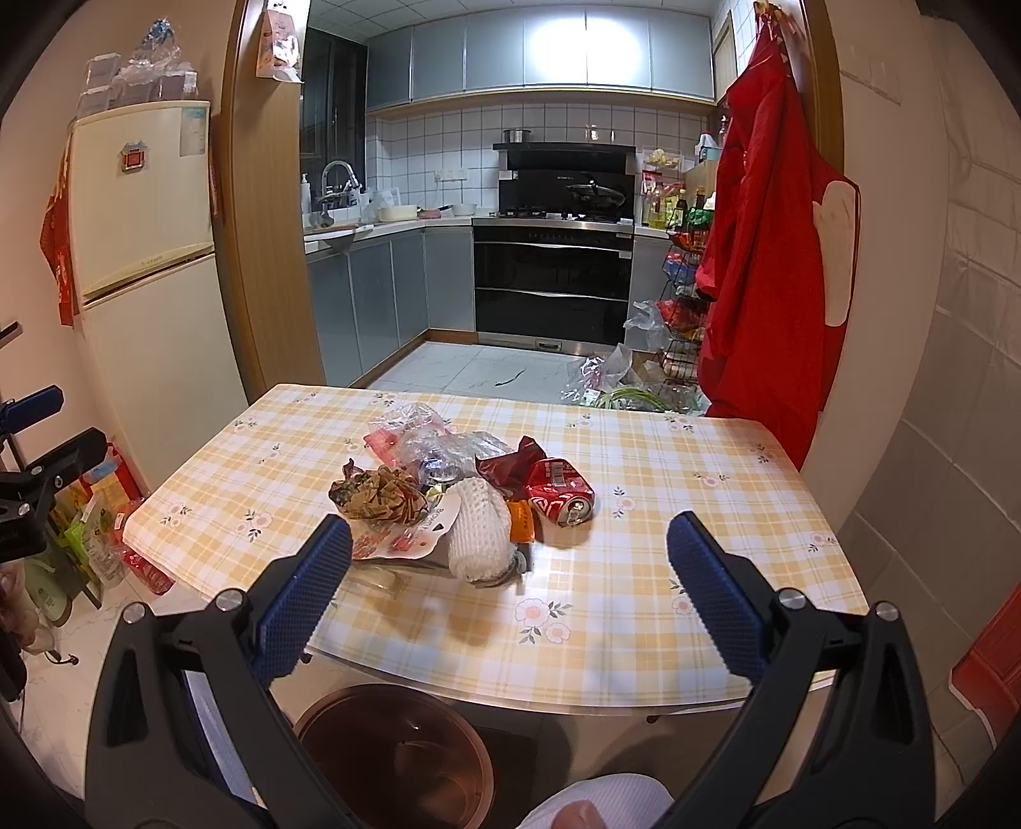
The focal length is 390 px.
Prompt: Before I do anything, I need to know how wide the crushed red can is. Report lengths in centimeters. Round it. Tell me briefly.
Response: About 11 centimetres across.

Prompt: How far is the crushed red can from me, looking through this camera, in centimeters? Round it. Tell me briefly.
Response: Roughly 52 centimetres.

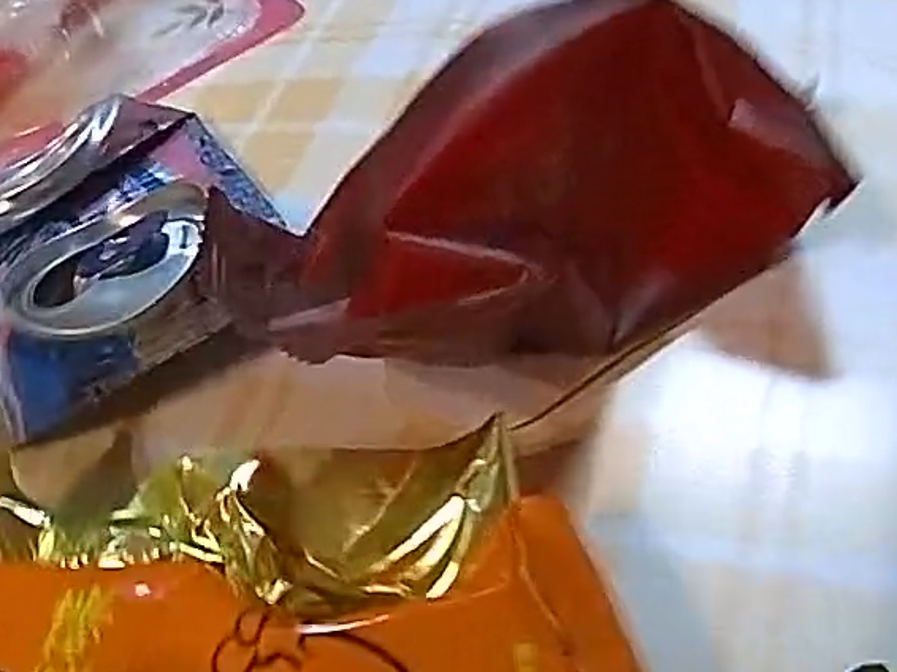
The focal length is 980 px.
Prompt: Before I do anything, I need to know how wide the red wrapper is. Report lengths in centimeters. Round it. Tell me briefly.
Response: About 6 centimetres across.

Prompt: How far is the red wrapper from me, looking through this camera, in centimeters? Round it. Tell me briefly.
Response: Roughly 17 centimetres.

